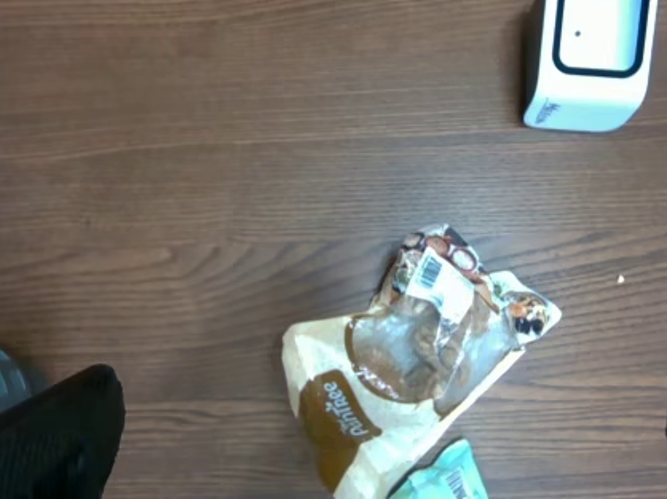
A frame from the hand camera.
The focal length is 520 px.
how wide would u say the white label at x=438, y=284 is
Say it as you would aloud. three centimetres
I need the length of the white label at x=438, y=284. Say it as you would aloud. five centimetres
